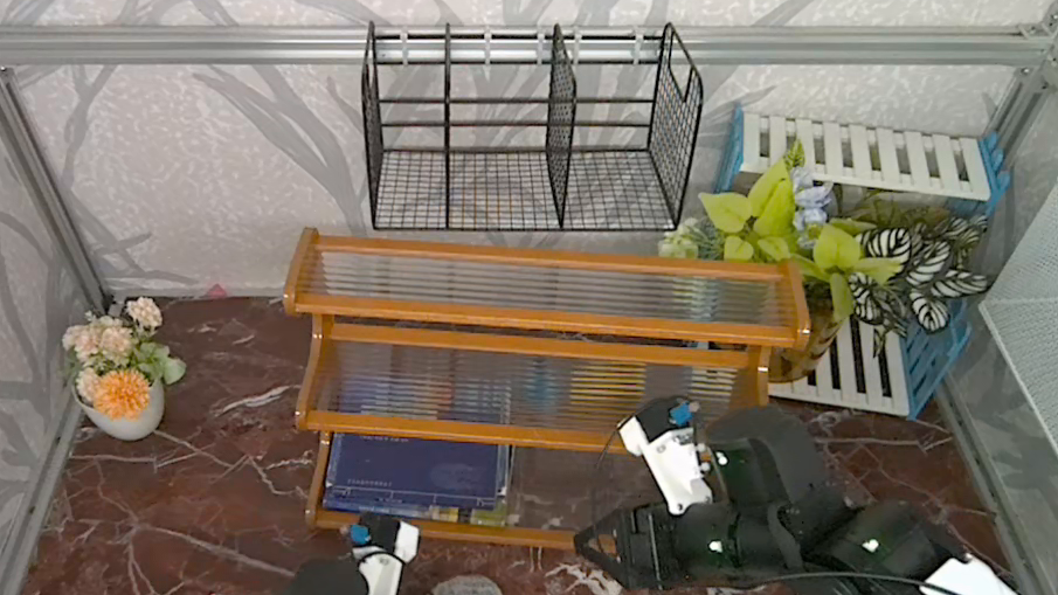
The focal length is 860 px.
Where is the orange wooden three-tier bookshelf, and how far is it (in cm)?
(448, 389), 107.6 cm
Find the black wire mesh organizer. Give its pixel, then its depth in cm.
(506, 129), 107.2 cm
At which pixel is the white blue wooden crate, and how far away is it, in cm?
(894, 367), 112.9 cm
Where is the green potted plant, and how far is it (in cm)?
(782, 214), 94.3 cm
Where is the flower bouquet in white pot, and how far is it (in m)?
(118, 366), 0.999 m
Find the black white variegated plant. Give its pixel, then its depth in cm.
(931, 244), 91.3 cm
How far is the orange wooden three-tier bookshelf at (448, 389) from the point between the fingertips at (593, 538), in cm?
36.6
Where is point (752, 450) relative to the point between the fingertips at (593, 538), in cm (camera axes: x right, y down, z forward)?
8.3, -9.4, -17.3
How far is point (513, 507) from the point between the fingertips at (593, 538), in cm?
25.7
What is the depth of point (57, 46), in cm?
95.6
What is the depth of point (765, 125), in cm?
103.3
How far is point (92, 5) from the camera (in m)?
0.943
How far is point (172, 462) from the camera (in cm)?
105.6
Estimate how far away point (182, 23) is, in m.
0.957
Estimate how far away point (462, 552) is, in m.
0.974
